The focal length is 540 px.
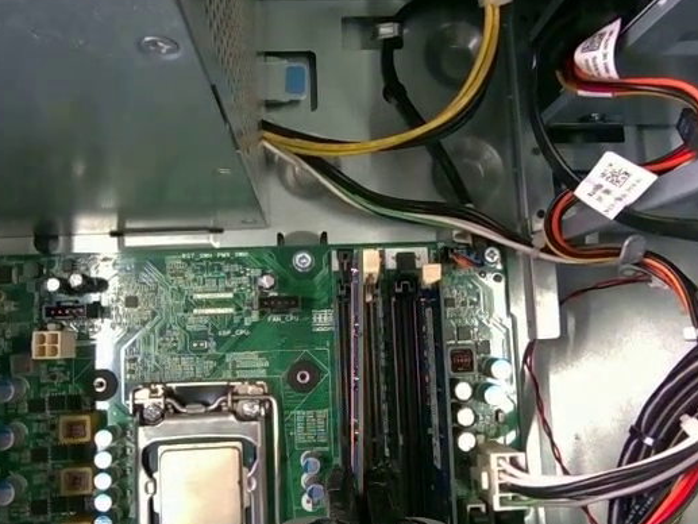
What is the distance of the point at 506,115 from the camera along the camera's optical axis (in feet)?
0.754

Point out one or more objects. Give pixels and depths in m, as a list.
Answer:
- processor socket (196, 486): 0.185 m

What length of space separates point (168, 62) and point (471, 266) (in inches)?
5.35

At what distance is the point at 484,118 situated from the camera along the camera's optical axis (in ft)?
0.752

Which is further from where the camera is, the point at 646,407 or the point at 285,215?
the point at 285,215

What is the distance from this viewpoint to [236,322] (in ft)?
0.655

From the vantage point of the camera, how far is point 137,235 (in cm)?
20.4

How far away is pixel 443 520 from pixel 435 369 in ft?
0.170

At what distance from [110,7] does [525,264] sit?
18.3 cm

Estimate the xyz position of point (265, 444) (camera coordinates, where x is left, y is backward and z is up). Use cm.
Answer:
(3.1, -19.2, -6.7)

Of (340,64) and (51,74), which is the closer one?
(51,74)

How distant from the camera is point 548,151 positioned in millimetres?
155

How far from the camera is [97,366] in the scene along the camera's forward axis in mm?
193

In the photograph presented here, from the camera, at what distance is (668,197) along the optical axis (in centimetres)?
13.5

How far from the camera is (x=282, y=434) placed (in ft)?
0.639

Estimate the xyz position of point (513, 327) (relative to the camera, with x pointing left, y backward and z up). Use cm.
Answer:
(-6.5, -21.5, -2.6)

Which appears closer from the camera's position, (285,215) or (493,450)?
(493,450)

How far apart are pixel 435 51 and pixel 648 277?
13.1cm
